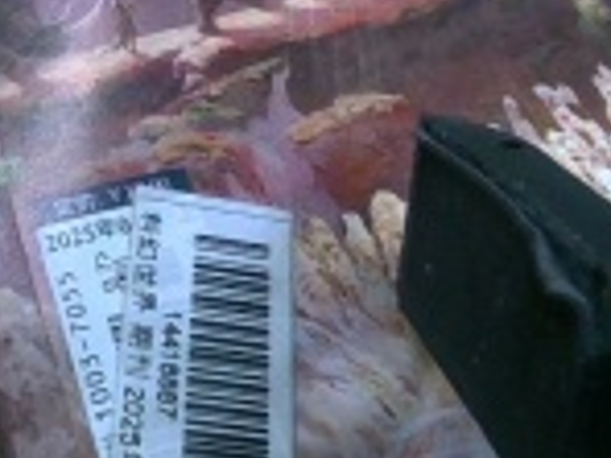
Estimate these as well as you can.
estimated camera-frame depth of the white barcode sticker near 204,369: 93 millimeters
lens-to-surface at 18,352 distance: 87 millimeters
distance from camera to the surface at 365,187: 105 millimeters
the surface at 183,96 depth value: 101 millimeters
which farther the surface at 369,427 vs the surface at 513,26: the surface at 513,26
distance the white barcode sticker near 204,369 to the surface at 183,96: 30 millimeters
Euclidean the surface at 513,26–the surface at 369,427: 59 millimeters
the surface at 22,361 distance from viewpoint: 87 millimeters
